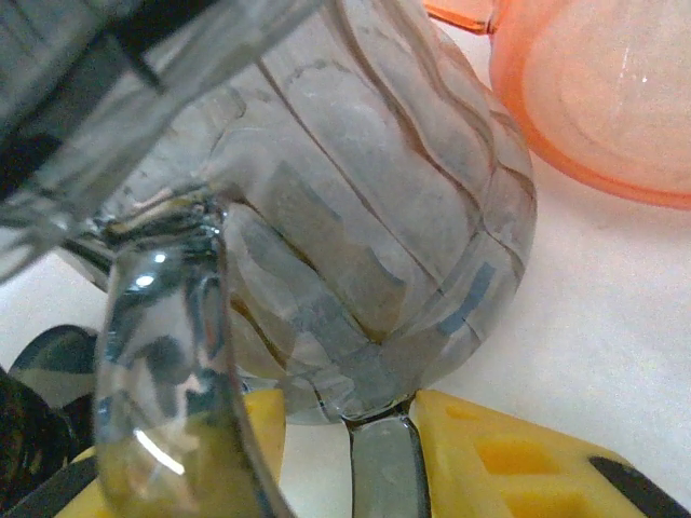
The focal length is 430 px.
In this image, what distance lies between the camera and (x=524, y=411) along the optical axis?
98mm

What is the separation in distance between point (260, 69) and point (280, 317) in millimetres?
41

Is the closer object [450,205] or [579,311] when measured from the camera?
[450,205]

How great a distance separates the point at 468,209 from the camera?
0.082 m

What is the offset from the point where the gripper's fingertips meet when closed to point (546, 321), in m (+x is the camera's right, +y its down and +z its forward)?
(0.049, -0.018, 0.010)

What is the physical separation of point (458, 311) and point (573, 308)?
3.4 cm

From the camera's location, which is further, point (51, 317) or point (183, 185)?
point (51, 317)

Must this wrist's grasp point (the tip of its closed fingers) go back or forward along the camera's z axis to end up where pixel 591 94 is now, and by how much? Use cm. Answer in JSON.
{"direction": "forward", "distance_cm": 2.8}

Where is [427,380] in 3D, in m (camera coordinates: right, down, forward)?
(0.019, 0.027, 0.096)

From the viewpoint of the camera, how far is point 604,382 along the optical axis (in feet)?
0.309

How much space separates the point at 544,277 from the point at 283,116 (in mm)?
79

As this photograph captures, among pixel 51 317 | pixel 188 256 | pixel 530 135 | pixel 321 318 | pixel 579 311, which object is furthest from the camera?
pixel 51 317

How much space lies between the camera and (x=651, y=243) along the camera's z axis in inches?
3.97

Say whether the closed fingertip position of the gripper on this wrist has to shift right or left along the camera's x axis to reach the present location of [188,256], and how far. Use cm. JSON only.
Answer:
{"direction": "left", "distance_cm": 2.1}

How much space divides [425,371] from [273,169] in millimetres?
55

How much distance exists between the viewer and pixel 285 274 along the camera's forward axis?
7.3cm

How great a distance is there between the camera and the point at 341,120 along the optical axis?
6.8 centimetres

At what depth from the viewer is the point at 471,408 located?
8.1cm

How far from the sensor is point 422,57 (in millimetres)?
73

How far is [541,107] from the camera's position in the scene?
12.6cm

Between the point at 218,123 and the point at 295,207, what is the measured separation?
0.017 m

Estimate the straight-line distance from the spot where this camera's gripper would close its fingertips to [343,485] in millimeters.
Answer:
28

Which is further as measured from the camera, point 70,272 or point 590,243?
point 70,272

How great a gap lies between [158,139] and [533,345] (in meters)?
0.092

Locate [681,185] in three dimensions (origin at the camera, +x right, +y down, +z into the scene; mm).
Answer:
(83, -18, 103)

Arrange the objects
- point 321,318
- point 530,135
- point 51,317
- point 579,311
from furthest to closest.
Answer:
point 51,317
point 530,135
point 579,311
point 321,318

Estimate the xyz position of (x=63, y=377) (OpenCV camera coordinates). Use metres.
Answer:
(-0.096, 0.040, 0.143)
